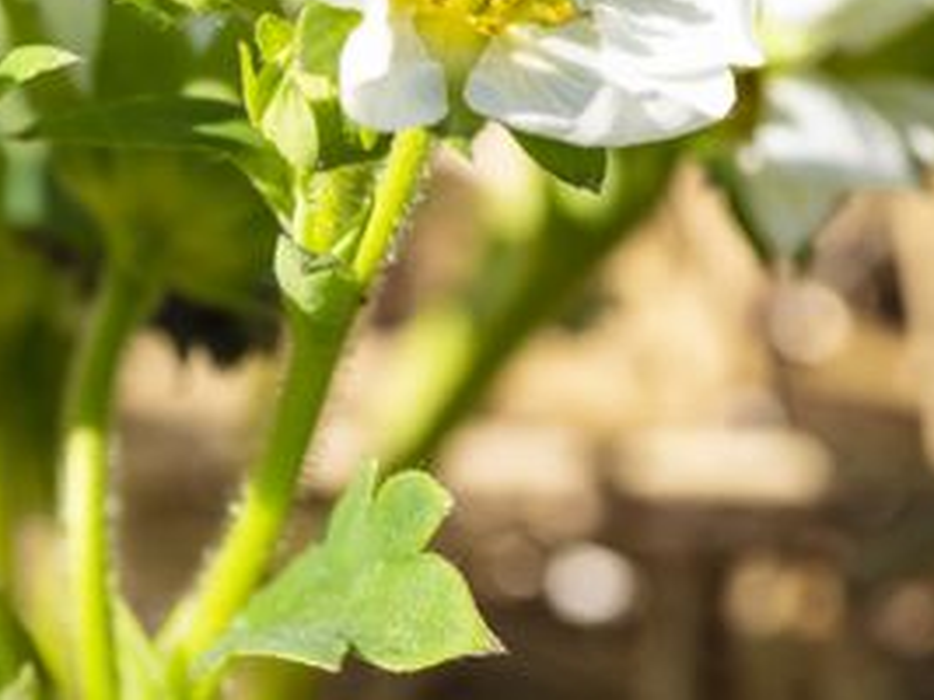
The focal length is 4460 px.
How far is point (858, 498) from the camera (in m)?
0.30
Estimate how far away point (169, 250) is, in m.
0.22
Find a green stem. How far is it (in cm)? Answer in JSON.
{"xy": [288, 425], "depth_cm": 20.3}
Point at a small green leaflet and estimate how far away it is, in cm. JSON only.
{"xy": [365, 589], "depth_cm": 19.1}
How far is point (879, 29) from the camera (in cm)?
23.2
